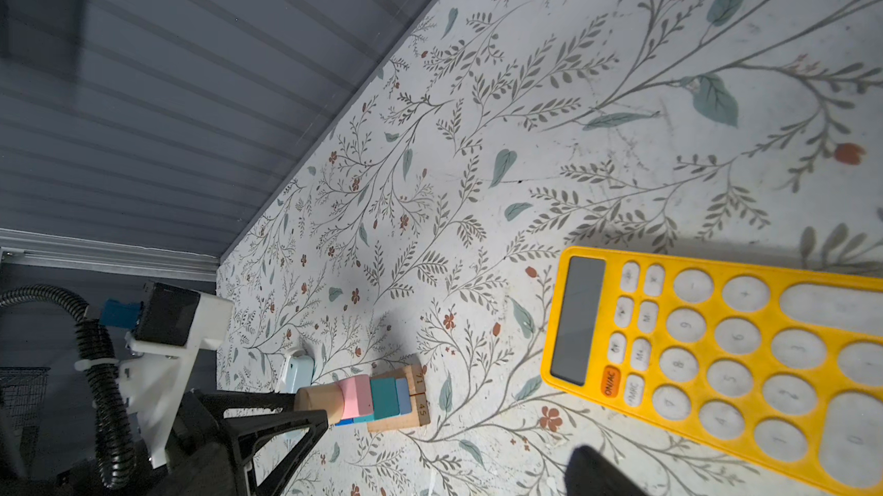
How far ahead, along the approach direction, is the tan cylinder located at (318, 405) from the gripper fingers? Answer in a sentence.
Projected onto the approach axis, the distance from the fingertips to the tan cylinder located at (318, 405) comes to 13.6 cm.
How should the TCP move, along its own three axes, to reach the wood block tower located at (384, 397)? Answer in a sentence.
The hand-frame displacement from the fingertips to the wood block tower located at (384, 397) is 0.9 cm left, 13.7 cm down and 15.4 cm forward.
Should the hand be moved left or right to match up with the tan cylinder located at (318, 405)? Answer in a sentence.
Relative to the gripper, the tan cylinder located at (318, 405) is on the left.
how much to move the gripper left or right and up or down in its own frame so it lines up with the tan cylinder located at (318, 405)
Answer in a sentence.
To line the gripper up with the tan cylinder located at (318, 405) in its own frame, it should move 6.1 cm left and 12.5 cm down.
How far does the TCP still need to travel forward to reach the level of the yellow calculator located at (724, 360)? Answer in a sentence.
Looking down the gripper's axis, the fingertips are behind the yellow calculator located at (724, 360) by 6.8 cm.
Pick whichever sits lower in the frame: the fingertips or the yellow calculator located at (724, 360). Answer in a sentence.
In the frame, the fingertips appear lower than the yellow calculator located at (724, 360).
